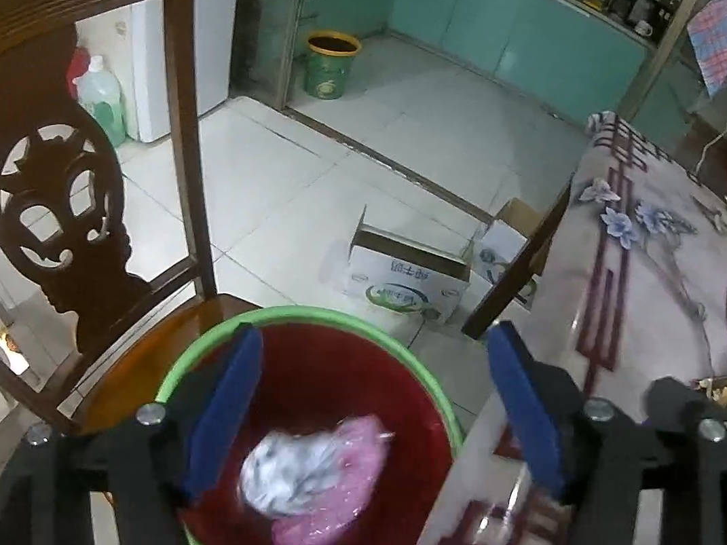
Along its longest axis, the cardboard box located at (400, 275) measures 328 millimeters.
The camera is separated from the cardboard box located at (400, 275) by 1085 millimeters.
